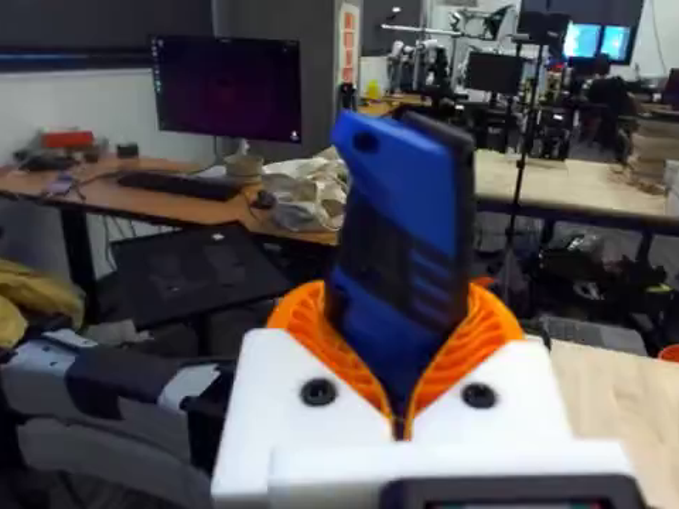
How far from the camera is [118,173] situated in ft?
6.13

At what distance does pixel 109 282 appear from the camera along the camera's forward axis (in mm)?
2458

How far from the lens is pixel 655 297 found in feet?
6.58

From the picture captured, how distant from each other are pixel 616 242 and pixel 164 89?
225.1cm

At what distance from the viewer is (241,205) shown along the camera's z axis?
1604 mm

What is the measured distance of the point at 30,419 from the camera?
457 millimetres

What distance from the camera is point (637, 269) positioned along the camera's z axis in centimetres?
210.7

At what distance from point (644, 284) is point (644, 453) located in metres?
1.65

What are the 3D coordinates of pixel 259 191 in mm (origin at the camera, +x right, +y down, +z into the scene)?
(-235, -188, 1563)

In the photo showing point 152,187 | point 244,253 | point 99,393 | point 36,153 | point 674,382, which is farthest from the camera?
point 36,153

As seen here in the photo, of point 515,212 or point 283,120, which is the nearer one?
point 283,120

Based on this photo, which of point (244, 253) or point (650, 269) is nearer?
point (244, 253)

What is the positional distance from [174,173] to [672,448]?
1.69 metres

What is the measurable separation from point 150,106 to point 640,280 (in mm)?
2270

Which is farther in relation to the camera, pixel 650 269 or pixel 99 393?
pixel 650 269

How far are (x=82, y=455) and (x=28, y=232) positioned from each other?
188.8cm

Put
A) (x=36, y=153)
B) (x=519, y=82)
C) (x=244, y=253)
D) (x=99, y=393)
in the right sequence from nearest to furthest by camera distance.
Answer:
(x=99, y=393) < (x=244, y=253) < (x=36, y=153) < (x=519, y=82)

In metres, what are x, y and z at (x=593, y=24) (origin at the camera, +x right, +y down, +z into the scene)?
(2.664, -2.422, 5.179)

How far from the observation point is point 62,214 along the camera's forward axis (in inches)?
85.68

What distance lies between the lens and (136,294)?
2.948ft

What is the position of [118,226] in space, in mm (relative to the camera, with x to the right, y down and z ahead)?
(-970, -123, 2379)

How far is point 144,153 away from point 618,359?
7.223 feet

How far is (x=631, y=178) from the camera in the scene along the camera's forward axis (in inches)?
84.69
